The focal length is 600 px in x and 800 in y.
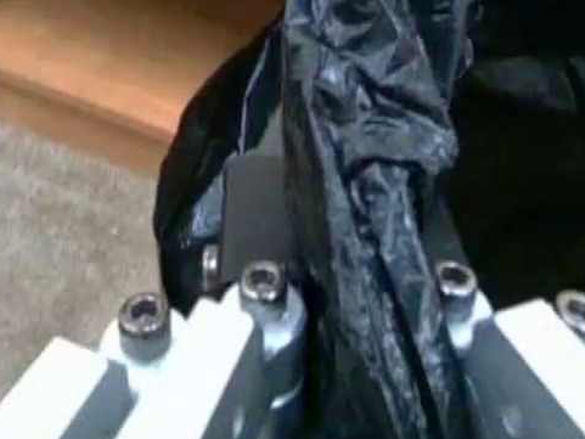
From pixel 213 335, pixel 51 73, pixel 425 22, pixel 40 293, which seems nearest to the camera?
pixel 213 335

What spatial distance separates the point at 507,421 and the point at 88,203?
0.603m

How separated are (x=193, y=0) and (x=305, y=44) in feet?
2.344

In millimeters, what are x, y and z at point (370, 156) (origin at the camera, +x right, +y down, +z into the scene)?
(12, -8, 96)

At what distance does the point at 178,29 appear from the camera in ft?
2.405

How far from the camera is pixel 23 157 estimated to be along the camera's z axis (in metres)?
0.647

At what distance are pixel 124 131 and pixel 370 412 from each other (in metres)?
0.597

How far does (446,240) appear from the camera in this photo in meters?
0.105

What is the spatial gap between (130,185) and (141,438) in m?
0.612

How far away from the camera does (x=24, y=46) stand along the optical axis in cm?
64.9

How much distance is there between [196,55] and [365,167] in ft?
2.117

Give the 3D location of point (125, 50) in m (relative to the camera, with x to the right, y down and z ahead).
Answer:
(-0.198, -0.150, 0.685)

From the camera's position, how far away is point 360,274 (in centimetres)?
9.2

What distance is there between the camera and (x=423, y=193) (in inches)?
3.92

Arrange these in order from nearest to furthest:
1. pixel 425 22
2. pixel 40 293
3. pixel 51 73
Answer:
pixel 425 22
pixel 40 293
pixel 51 73

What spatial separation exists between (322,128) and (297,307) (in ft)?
0.073

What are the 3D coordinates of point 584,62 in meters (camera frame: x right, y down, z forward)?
(0.084, -0.034, 0.173)

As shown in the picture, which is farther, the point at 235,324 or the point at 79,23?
the point at 79,23

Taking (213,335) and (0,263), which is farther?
(0,263)

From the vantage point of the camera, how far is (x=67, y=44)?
0.669 m

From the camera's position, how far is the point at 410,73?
0.102 metres

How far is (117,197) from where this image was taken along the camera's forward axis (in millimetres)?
647
